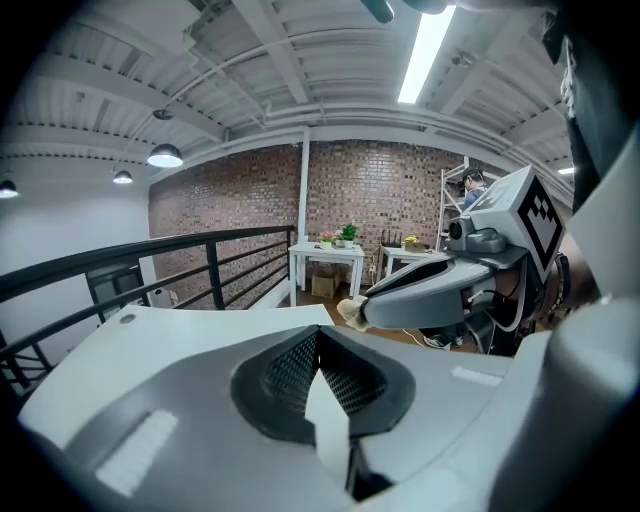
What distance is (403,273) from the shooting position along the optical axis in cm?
14.4

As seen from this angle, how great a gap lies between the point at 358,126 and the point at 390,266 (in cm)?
221.4

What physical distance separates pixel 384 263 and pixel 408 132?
7.140ft

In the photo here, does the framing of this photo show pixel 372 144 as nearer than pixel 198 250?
Yes

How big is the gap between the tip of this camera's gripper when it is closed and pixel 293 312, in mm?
423

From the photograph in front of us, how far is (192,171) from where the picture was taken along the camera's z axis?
271.4cm

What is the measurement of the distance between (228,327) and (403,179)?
104.16 inches

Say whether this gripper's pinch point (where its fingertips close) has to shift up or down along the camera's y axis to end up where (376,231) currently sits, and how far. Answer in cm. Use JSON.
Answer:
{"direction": "up", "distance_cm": 40.2}

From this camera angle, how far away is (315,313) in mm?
495

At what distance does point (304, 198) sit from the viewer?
2.226 meters

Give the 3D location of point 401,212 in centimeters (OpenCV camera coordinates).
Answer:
(124.9, -64.0, 214.5)

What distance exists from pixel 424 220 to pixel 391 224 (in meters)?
0.554

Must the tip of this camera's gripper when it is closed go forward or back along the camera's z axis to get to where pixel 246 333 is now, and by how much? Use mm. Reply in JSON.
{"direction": "forward", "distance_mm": 262}

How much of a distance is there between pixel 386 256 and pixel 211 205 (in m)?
3.538

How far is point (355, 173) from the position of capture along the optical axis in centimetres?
215.2

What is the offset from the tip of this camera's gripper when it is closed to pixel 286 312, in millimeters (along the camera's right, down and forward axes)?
(-124, 147, 382)

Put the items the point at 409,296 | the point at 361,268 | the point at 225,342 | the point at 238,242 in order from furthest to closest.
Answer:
the point at 238,242, the point at 361,268, the point at 225,342, the point at 409,296

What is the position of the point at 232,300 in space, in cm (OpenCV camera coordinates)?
(-77.4, 41.1, 119.5)

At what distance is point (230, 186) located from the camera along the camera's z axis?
258.3 cm

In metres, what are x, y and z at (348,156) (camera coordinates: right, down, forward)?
(0.434, -1.522, 2.115)

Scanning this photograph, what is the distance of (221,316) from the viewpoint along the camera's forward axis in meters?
0.427

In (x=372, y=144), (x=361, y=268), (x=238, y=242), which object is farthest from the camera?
(x=238, y=242)

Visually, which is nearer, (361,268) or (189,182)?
(361,268)

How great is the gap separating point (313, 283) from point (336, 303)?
0.426 metres

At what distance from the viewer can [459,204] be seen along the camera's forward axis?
160.7 cm

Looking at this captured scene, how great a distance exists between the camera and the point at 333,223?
236.3cm

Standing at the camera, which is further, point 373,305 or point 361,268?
point 361,268
